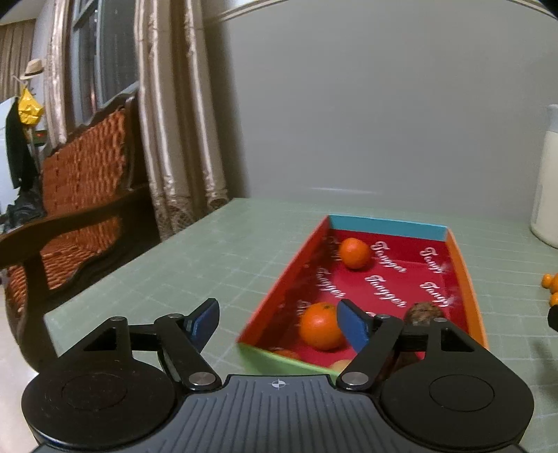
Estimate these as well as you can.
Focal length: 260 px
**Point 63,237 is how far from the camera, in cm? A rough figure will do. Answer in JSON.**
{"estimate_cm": 107}

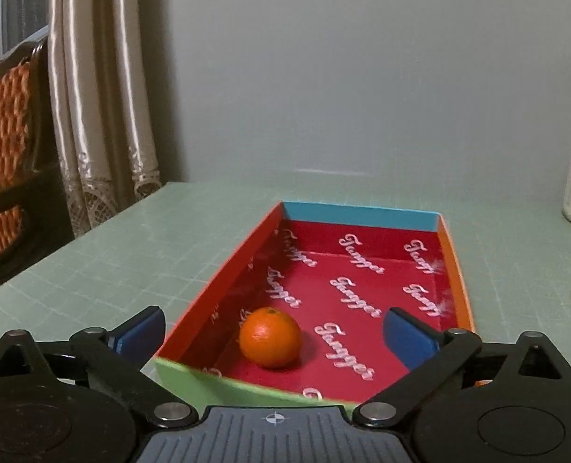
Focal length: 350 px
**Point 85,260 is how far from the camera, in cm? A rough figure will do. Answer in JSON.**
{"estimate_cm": 38}

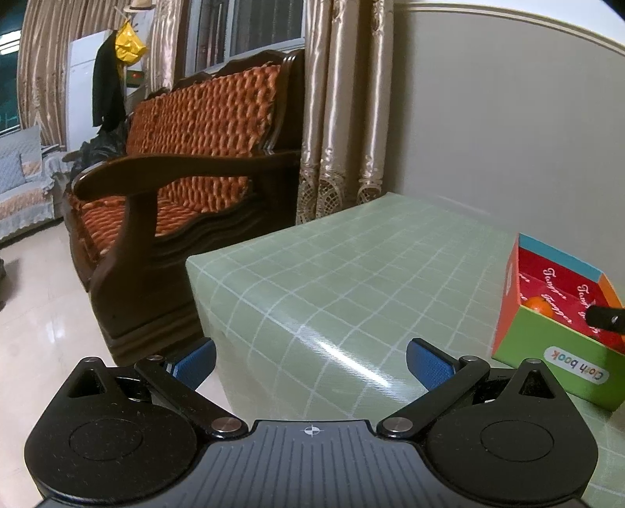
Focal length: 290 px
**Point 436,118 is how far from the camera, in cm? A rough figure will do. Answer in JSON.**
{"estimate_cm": 61}

